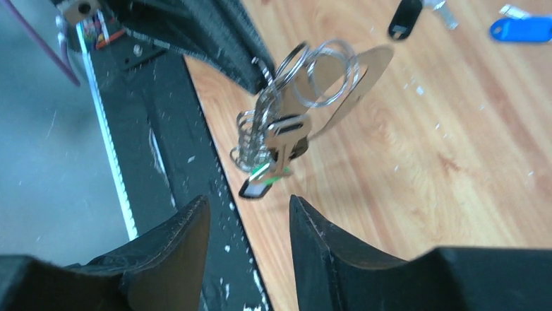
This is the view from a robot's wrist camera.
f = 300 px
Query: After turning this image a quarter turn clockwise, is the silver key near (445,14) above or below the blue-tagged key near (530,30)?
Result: Above
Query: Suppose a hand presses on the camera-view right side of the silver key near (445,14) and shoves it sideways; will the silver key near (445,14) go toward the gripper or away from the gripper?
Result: Toward the gripper
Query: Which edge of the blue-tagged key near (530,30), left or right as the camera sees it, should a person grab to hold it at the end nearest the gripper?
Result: Left
